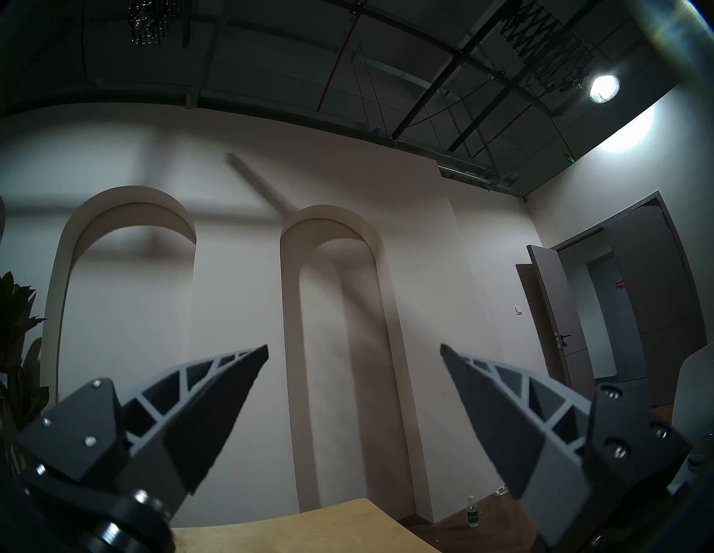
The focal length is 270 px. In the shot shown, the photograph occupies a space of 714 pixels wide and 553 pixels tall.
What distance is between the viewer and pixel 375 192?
7.480ft

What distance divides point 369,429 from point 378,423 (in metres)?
0.071

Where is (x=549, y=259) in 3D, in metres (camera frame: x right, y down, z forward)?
(2.405, -0.218, 3.104)

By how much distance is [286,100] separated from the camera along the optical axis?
11.568 ft

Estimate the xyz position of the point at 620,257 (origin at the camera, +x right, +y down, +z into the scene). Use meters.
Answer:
(2.996, -0.216, 2.545)

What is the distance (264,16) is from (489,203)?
3.580 m

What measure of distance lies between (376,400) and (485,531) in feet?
3.309

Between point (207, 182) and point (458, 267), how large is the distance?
2062 mm

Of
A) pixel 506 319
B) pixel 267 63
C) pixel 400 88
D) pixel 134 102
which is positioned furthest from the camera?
pixel 400 88

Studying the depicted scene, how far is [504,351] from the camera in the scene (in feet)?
8.109

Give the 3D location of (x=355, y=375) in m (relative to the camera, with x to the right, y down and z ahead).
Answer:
(0.011, 0.666, 1.808)

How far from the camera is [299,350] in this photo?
5.643ft

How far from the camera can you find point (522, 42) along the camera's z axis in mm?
1216

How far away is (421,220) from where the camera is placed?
2.381 m

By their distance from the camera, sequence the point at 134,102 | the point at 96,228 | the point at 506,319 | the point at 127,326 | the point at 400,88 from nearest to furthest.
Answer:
1. the point at 127,326
2. the point at 96,228
3. the point at 134,102
4. the point at 506,319
5. the point at 400,88

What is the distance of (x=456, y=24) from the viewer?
9.173 ft

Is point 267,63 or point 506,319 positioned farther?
point 267,63

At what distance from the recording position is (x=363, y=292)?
6.811 feet

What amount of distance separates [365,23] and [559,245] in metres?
3.791

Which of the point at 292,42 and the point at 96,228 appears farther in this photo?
the point at 292,42

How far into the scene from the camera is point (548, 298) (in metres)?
2.762

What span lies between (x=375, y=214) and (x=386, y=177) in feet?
1.584

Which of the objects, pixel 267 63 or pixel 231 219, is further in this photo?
pixel 267 63
